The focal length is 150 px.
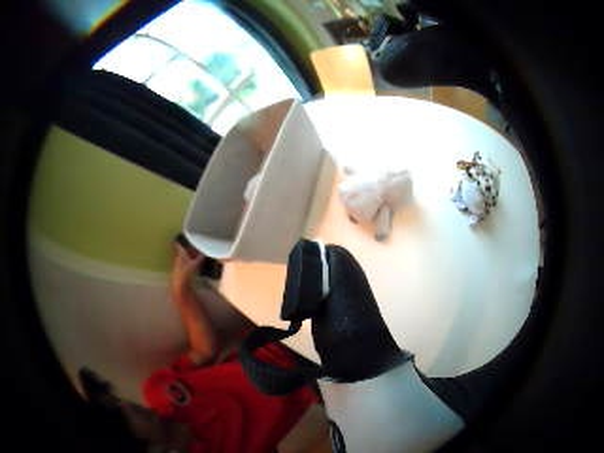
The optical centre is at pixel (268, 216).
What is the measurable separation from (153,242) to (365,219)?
58.5 cm

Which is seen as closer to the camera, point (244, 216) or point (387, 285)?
point (387, 285)

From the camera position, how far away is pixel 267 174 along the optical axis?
0.680 ft

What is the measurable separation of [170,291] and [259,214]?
0.393 metres

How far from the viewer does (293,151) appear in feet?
0.805

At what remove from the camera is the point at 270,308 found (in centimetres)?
28.7

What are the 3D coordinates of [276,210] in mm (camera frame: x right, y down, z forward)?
(13, -10, 234)

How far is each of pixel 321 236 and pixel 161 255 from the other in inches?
20.20

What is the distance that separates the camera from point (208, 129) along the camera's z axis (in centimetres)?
62.6

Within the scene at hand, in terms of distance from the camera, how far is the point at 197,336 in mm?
302

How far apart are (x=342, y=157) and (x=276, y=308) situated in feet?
1.231

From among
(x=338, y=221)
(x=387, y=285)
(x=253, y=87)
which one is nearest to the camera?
(x=387, y=285)

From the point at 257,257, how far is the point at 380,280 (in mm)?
207

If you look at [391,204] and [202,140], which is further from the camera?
[202,140]

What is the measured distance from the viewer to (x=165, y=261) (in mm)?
441

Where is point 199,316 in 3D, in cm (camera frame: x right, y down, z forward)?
(-19.5, 28.1, 33.7)

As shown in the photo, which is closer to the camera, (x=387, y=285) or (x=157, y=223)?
(x=387, y=285)

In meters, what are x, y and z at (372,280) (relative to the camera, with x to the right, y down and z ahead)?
(0.174, 0.106, 0.199)

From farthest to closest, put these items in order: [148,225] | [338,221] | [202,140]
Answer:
[202,140] → [148,225] → [338,221]

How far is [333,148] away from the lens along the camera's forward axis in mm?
335

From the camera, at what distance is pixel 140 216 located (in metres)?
0.372

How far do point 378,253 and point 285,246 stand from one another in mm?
166

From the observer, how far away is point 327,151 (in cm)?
34.2
